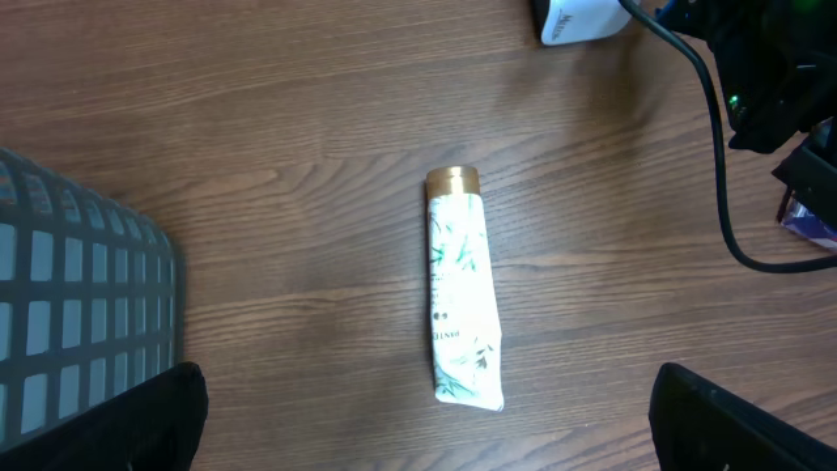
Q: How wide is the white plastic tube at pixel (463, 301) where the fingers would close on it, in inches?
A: approx. 2.1 inches
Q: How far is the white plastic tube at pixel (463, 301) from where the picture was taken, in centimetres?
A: approx. 35.6 centimetres
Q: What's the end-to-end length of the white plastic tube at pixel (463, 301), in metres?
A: approx. 0.201 metres
